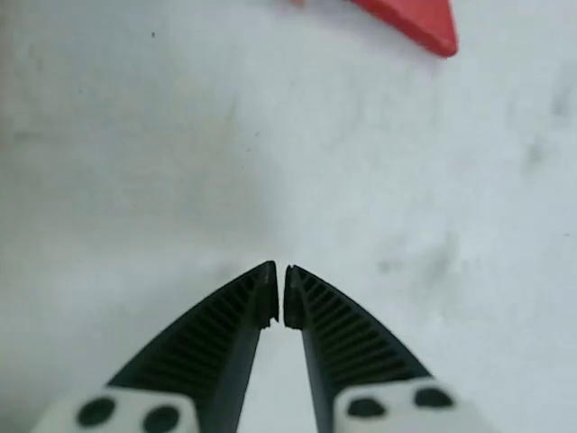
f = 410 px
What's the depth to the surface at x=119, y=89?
Somewhere near 11.9 cm.

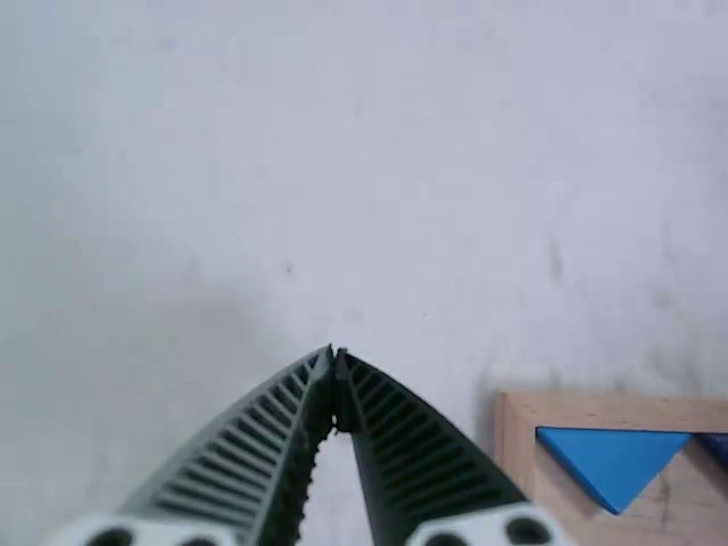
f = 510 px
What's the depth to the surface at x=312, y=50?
Somewhere near 17.7 cm.

